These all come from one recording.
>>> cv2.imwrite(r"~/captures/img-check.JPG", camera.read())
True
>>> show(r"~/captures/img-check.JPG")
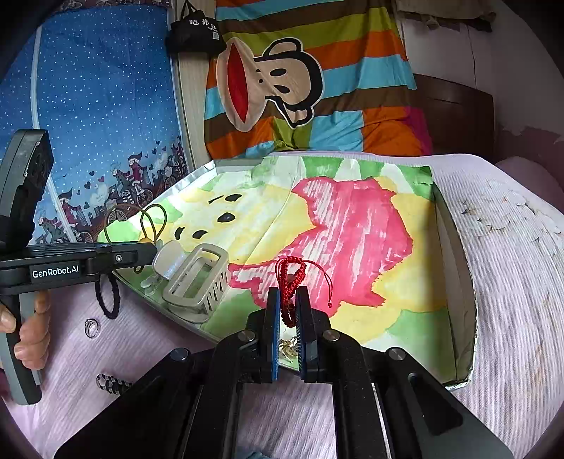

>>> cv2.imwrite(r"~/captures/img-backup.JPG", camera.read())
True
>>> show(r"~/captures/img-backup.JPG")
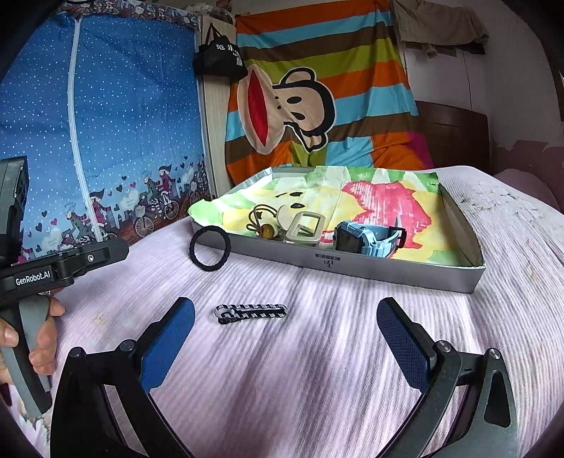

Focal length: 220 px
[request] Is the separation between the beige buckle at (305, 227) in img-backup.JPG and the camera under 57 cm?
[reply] yes
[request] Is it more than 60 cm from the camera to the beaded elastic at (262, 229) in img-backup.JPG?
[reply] no
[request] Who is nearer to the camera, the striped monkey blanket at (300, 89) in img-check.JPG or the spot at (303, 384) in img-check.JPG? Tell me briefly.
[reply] I'd say the spot at (303, 384) in img-check.JPG.
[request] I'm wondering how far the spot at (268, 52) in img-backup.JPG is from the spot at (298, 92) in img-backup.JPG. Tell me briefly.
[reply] Roughly 45.5 cm.
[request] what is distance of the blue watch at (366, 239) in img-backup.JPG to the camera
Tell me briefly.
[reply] About 18.4 cm from the camera.
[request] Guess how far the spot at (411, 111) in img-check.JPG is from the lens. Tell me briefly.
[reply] It's about 92.7 cm away.
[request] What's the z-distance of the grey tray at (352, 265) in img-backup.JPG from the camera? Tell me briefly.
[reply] Roughly 19.1 cm from the viewpoint.
